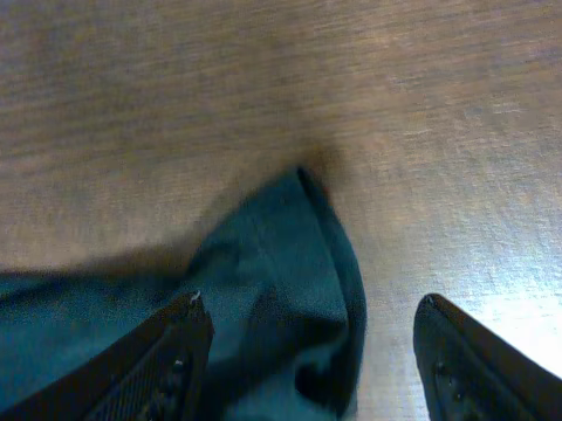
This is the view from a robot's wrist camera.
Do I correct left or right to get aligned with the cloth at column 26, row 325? Left
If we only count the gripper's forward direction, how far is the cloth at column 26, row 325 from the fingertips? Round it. 0.05m
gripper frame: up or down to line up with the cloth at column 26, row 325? Down
